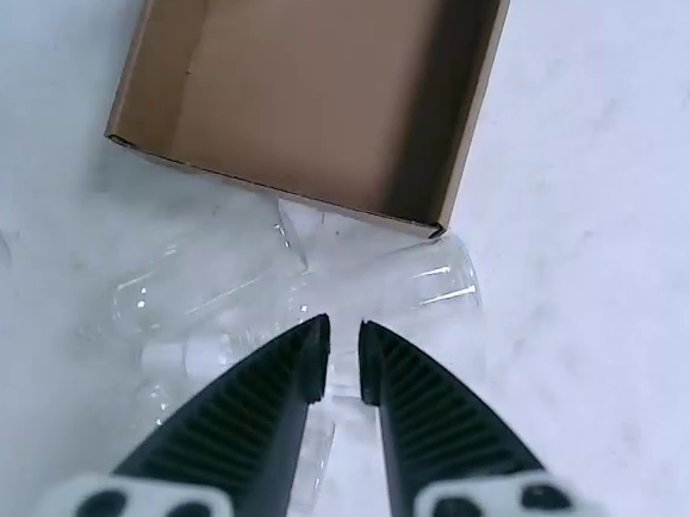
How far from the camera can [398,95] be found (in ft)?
0.89

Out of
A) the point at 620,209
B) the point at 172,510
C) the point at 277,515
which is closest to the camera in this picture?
the point at 172,510

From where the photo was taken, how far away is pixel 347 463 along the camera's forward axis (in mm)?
274

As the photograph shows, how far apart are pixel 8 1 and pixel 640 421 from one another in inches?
15.35

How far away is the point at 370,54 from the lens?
273 mm

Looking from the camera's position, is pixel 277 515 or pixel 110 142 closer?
pixel 277 515

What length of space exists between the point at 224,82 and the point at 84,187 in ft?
0.29

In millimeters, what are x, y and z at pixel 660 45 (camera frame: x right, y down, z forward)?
(163, -110, 272)

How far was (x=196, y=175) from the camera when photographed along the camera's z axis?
0.27 metres

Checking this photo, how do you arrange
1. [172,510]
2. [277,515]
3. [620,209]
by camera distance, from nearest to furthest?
[172,510] < [277,515] < [620,209]

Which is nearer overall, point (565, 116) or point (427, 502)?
point (427, 502)

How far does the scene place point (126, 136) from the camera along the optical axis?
0.24 meters

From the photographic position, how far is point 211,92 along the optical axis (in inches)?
10.85

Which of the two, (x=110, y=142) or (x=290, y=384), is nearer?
(x=290, y=384)

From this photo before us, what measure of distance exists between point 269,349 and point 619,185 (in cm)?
22.4

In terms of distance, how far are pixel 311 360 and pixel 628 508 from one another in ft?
0.77

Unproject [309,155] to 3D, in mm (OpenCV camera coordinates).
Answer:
(-18, -52, 273)

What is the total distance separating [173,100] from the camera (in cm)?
26.7

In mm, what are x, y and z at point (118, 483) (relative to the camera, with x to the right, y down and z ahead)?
(-31, 31, 77)

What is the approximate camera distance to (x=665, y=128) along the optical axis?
0.887ft

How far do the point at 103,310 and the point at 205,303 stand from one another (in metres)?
0.05

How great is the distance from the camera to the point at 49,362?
0.28 m

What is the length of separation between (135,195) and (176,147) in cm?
3.3
